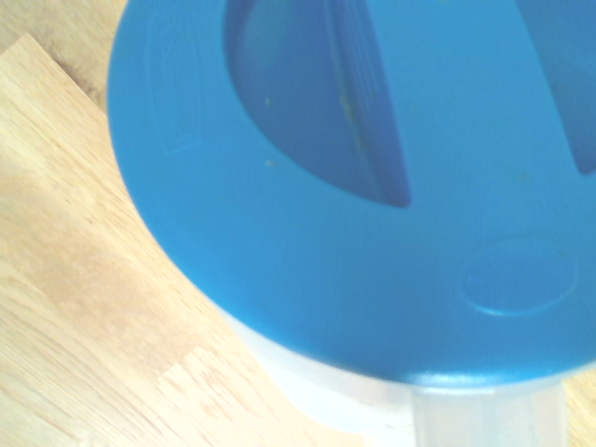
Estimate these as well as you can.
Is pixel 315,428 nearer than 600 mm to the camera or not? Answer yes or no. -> yes
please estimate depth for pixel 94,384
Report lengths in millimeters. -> roughly 378 mm
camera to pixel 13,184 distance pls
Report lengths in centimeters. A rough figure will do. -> roughly 33 cm
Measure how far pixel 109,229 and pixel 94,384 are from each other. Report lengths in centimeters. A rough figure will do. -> roughly 11 cm
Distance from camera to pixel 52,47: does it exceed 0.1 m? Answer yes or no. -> yes
